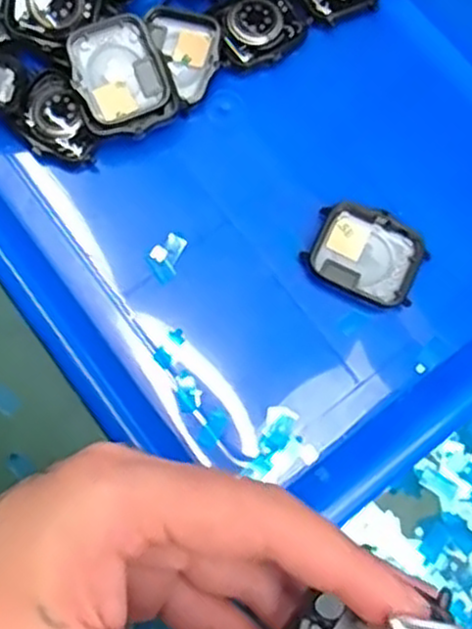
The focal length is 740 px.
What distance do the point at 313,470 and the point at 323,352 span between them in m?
0.05

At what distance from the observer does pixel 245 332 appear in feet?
1.04

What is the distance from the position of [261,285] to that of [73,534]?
6.56 inches

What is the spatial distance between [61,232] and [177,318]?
0.208 feet

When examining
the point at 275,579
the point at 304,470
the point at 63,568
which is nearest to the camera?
the point at 63,568

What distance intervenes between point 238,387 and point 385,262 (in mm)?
83

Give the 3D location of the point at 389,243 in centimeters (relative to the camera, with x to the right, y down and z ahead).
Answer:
(6.6, -3.1, 32.3)

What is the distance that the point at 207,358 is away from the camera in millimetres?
315

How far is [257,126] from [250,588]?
20.2 centimetres

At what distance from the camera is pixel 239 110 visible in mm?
337

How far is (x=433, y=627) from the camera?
18.0 centimetres

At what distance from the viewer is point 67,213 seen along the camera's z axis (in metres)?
0.32

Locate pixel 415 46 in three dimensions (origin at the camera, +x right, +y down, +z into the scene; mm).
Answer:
(83, -124, 340)

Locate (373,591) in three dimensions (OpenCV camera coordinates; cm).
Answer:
(3.2, 6.5, 18.4)

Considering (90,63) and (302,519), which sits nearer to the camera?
(302,519)

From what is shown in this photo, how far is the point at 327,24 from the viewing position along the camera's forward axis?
343mm

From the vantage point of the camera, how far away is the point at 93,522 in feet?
0.58

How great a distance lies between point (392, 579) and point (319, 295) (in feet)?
0.50

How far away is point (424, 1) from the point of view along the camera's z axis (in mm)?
338

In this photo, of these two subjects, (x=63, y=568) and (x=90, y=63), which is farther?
(x=90, y=63)

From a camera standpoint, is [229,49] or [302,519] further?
[229,49]

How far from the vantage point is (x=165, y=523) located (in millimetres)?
181

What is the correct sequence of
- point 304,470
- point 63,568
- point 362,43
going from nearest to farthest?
point 63,568, point 304,470, point 362,43
